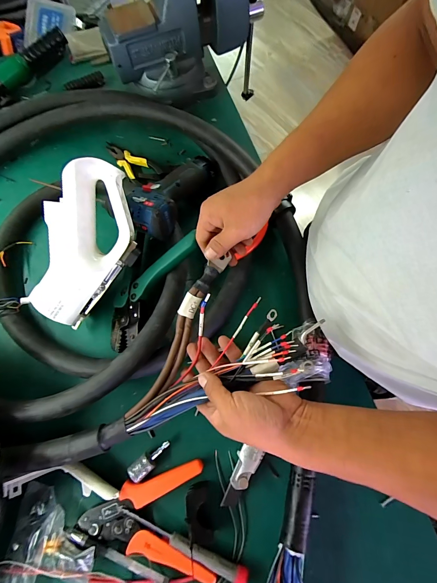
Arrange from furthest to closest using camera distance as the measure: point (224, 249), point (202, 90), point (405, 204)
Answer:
point (202, 90) → point (224, 249) → point (405, 204)

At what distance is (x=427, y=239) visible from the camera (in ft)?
0.68

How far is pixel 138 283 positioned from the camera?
0.44 m

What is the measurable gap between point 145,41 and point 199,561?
2.613 feet

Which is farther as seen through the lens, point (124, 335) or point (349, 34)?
point (349, 34)

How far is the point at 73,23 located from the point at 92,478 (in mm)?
1130

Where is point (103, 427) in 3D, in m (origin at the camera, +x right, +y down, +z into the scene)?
(-0.142, 0.169, 0.355)

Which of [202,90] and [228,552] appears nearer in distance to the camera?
[228,552]

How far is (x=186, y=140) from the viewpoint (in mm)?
569

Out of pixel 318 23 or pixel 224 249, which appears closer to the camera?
pixel 224 249

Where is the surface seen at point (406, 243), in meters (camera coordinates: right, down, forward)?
(0.146, -0.038, 0.222)

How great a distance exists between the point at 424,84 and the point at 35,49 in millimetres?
719

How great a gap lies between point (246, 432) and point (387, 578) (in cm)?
29.4

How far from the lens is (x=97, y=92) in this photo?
1.778ft

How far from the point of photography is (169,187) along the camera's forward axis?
1.520 feet

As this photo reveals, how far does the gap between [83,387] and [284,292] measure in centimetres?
32.5

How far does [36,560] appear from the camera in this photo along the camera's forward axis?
1.155ft

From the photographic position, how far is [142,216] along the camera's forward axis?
1.366ft

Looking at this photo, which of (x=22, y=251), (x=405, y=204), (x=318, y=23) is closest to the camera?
(x=405, y=204)

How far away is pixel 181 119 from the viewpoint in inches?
19.87

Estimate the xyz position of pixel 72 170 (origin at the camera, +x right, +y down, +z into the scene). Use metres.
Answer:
(-0.183, -0.152, 0.359)

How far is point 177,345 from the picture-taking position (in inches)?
14.59

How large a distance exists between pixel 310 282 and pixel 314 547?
34.4cm
